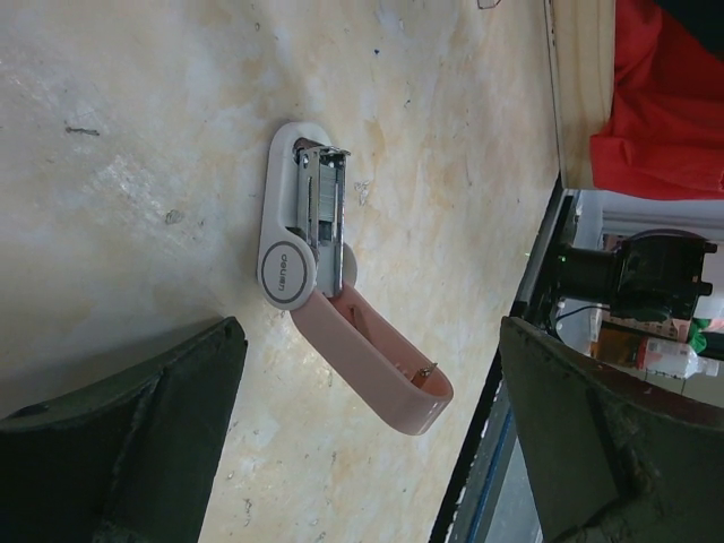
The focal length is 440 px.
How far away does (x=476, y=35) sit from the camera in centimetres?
27.7

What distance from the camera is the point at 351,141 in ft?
0.623

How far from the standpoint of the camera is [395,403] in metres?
0.127

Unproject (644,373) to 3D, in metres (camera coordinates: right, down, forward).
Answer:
(0.585, 0.215, 0.926)

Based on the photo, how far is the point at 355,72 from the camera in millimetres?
185

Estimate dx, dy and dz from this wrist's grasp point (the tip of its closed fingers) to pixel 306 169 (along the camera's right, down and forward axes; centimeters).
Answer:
(-2.2, -5.5, 0.3)

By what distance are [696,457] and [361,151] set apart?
16.7cm

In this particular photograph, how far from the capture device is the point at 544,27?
39.1cm

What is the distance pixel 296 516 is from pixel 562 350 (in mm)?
151

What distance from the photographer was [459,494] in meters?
0.395

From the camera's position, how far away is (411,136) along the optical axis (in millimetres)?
230

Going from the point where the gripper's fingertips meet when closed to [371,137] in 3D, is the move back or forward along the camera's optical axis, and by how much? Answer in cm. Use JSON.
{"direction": "forward", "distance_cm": 5.2}

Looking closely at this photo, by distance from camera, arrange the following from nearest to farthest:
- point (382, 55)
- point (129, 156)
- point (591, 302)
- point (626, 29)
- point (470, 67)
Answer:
point (129, 156) → point (382, 55) → point (470, 67) → point (626, 29) → point (591, 302)

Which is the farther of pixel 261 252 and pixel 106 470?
pixel 261 252

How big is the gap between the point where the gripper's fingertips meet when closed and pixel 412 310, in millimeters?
115

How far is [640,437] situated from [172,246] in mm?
122

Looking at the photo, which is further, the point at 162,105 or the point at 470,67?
the point at 470,67

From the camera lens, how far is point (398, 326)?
9.88 inches

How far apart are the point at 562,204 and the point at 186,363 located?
527 millimetres

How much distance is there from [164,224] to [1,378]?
53 mm

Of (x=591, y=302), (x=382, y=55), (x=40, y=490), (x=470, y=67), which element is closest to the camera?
(x=40, y=490)

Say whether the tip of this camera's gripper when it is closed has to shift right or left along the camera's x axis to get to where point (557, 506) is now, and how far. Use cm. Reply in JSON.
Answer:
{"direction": "right", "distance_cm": 4.3}

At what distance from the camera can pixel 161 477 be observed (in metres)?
0.092

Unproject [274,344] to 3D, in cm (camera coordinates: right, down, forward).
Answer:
(-3.6, 2.8, 17.0)

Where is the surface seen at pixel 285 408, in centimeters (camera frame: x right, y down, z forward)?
(-3.4, 5.6, 18.2)

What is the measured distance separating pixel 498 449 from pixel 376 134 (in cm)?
38.4

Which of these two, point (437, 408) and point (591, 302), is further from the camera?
point (591, 302)
